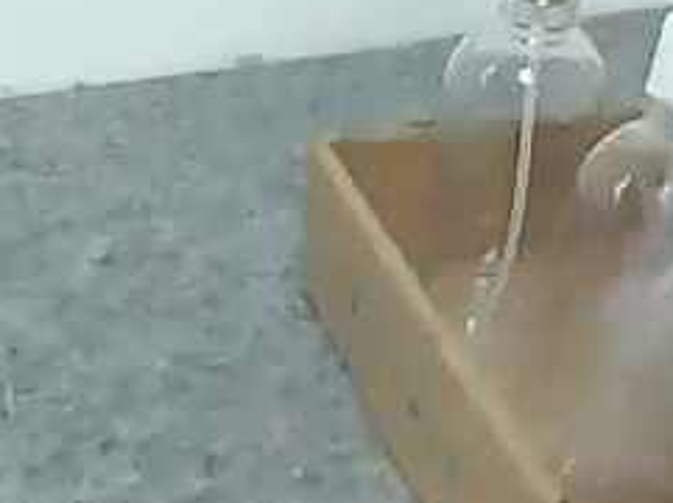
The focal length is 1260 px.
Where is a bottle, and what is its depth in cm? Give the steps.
Position in the image: (518, 74)
Endpoints: (455, 48), (599, 102)
Span in pixels = sqrt((599 - 455)**2 + (102 - 48)**2) = 154 px
Actual span ~ 3.8 cm
Depth = focal length * actual span / span in pixels = 1260 * 3.8 / 154 = 31.1 cm
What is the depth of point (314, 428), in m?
0.312
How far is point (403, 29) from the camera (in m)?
0.482
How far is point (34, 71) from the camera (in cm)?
44.5
